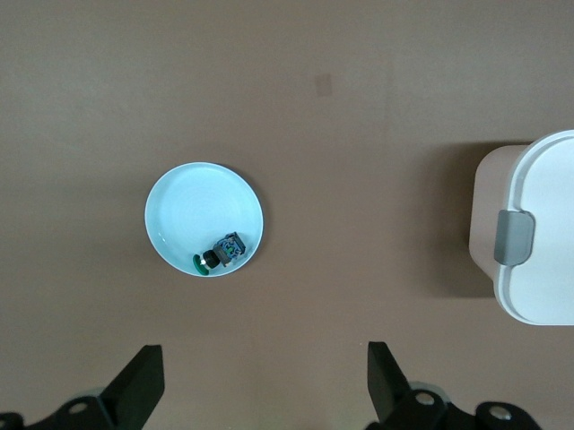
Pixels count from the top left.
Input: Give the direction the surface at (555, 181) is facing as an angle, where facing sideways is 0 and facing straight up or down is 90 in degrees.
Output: roughly 89°
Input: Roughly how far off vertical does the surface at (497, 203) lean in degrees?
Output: roughly 13°
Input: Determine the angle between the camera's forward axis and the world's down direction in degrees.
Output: roughly 14°
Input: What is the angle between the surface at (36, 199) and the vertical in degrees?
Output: roughly 90°
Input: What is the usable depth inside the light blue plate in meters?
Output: roughly 0.018 meters
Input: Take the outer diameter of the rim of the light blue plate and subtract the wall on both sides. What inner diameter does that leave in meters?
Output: roughly 0.174 meters
